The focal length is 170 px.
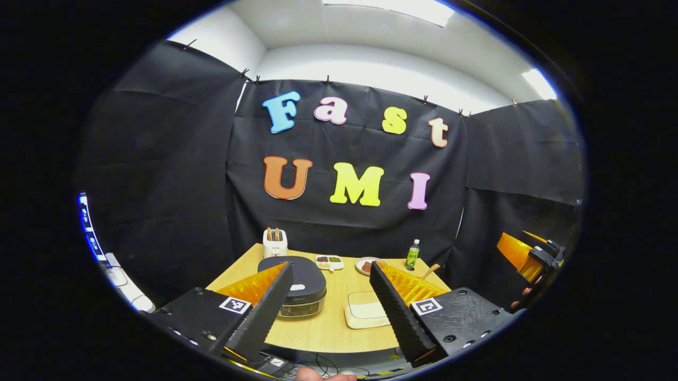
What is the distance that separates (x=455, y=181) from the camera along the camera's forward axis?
1.006 metres

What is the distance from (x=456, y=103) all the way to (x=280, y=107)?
147.6 cm

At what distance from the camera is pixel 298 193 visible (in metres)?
1.033

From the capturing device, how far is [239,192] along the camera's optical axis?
3.163 ft

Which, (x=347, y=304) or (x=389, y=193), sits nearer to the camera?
(x=347, y=304)

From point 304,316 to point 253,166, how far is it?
961mm

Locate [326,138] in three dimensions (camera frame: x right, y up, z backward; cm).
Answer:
(-7.4, 39.0, -101.0)

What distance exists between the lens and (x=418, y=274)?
0.729 meters

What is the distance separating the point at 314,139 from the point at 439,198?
955 millimetres

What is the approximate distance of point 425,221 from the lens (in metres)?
1.035

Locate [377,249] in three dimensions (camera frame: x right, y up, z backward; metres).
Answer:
(0.266, -0.433, -1.062)

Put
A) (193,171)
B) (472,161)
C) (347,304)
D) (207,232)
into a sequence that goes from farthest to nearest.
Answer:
(472,161) → (207,232) → (193,171) → (347,304)

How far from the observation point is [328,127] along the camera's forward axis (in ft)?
3.294

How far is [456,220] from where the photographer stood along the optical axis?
1.001 metres

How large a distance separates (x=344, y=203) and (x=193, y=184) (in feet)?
3.054

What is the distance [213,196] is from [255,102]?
29.88 inches

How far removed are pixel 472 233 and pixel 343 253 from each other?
98.7 centimetres

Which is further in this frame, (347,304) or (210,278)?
(210,278)

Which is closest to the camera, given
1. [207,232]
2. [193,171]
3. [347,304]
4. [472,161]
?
[347,304]

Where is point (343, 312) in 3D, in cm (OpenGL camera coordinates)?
(2.0, -48.3, -46.0)

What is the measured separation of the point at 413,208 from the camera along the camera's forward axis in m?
1.044

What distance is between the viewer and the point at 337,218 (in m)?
1.060
